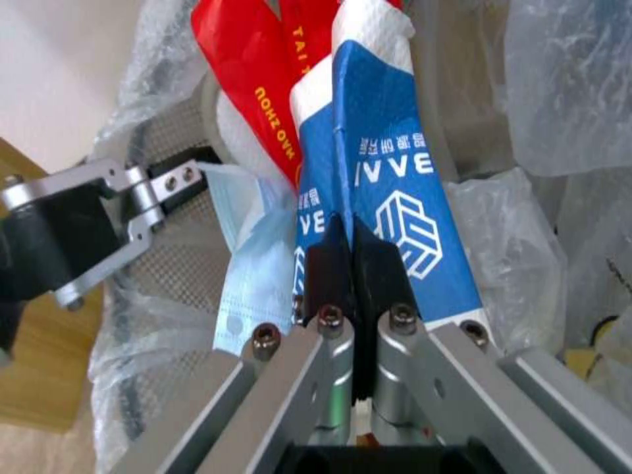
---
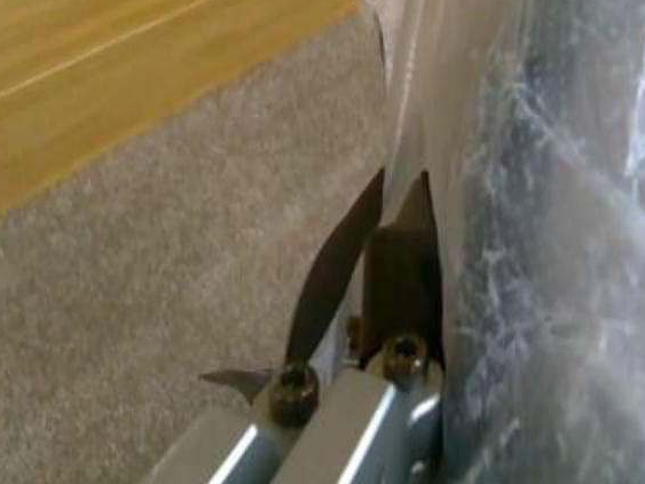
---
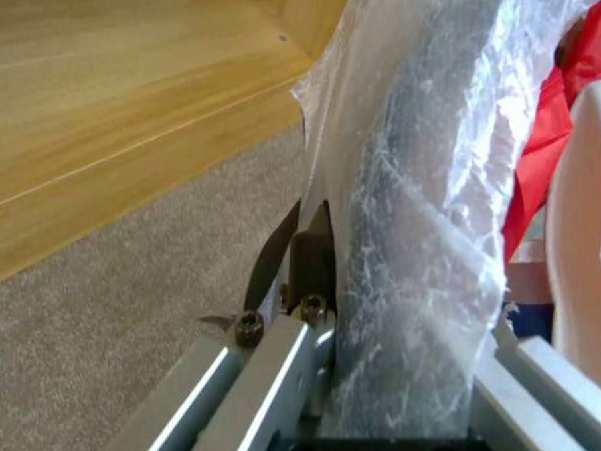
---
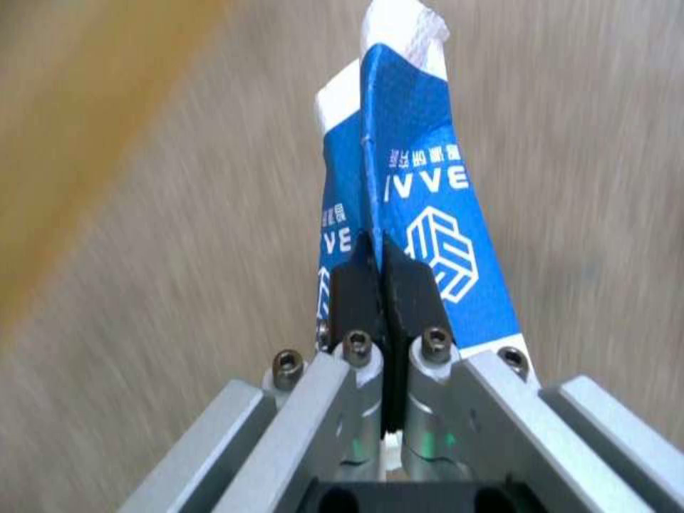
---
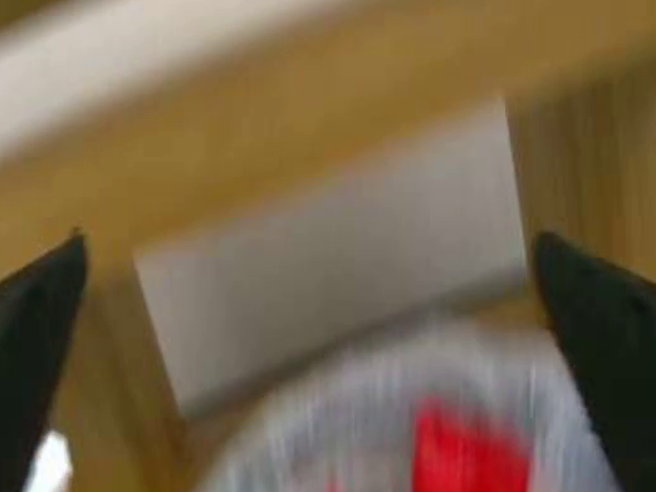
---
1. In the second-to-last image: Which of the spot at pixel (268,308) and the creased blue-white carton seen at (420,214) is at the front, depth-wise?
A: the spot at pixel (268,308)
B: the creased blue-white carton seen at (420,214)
B
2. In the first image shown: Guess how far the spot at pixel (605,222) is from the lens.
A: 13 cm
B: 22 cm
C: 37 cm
C
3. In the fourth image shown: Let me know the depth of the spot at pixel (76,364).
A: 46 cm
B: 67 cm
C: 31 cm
C
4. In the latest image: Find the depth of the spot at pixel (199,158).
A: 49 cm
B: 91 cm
A
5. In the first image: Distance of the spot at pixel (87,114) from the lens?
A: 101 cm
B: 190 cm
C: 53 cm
A
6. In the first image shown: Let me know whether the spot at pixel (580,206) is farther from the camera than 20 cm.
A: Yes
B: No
A
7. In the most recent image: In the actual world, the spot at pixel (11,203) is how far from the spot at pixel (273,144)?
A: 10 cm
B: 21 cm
B
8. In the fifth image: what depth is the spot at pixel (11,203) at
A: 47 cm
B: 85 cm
A
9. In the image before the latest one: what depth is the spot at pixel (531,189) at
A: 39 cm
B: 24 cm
B
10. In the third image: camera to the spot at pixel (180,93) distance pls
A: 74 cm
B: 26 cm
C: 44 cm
C
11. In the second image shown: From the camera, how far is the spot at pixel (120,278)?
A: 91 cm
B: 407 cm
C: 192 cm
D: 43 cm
D
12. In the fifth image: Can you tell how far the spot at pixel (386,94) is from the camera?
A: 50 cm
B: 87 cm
A
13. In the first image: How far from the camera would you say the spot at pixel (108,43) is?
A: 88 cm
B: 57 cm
A
